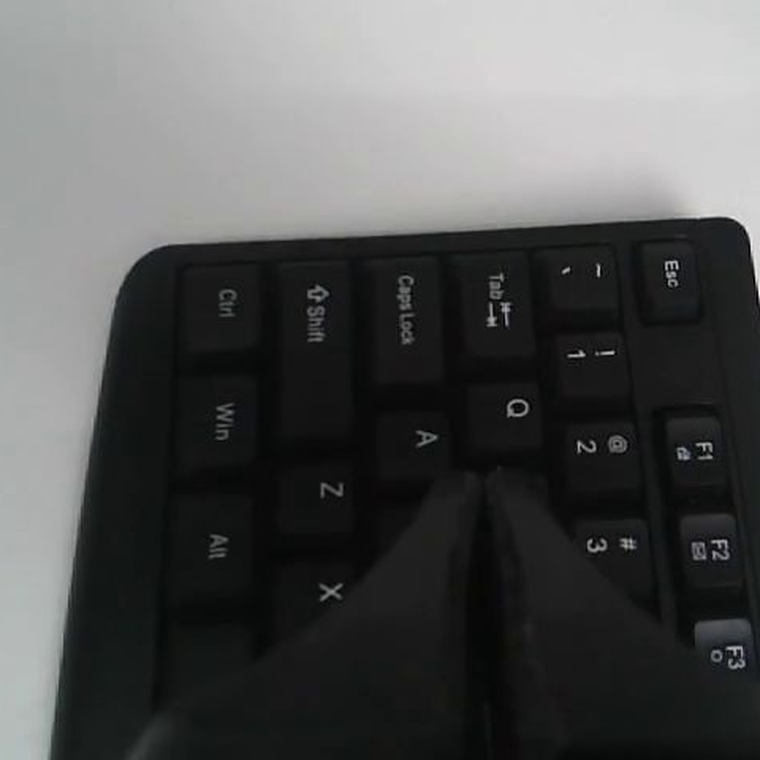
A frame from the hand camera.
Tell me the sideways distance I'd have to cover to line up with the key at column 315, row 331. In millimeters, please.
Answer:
left by 33
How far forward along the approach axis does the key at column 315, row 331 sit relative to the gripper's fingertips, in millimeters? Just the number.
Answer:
52
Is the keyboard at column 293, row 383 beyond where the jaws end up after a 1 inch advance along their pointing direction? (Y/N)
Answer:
Y.
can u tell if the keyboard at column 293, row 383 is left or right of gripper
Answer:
left
